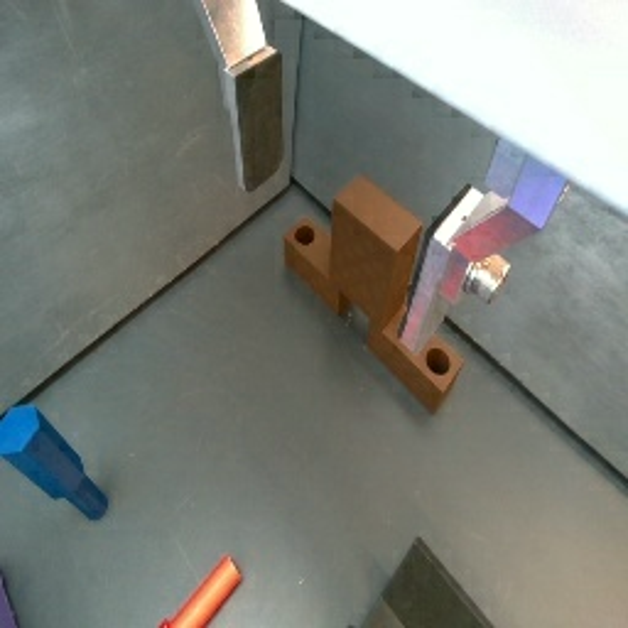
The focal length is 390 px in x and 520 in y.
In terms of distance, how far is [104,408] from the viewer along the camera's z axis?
0.32 meters

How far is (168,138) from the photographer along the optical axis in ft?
1.19

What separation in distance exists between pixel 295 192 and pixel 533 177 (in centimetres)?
36.7

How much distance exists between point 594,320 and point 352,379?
0.627ft

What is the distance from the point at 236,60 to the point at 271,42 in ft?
1.01

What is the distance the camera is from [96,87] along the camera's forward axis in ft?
1.08

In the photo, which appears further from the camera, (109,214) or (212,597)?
(109,214)

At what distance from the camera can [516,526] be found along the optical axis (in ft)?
0.90

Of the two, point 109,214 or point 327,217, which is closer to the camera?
point 109,214

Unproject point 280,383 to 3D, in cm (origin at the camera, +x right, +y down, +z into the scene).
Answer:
(-2.2, 4.3, 32.7)

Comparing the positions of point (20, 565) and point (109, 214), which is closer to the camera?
point (20, 565)

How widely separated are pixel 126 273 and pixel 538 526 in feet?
1.21

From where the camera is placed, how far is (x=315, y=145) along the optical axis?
42.7 centimetres

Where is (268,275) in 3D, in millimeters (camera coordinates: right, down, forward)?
(-38, -30, 383)

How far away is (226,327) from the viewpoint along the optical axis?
35.4 centimetres

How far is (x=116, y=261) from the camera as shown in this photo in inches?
13.52

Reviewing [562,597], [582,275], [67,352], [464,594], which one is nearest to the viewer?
[464,594]

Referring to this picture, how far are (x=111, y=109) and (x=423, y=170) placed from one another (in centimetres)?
28.5

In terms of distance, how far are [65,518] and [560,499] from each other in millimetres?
363

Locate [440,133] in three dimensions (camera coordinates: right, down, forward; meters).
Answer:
(0.123, -0.127, 0.353)

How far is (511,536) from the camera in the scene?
27.1cm

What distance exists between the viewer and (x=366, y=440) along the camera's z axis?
304 millimetres

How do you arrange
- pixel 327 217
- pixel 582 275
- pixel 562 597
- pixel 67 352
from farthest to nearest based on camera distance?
pixel 327 217 > pixel 67 352 > pixel 582 275 > pixel 562 597
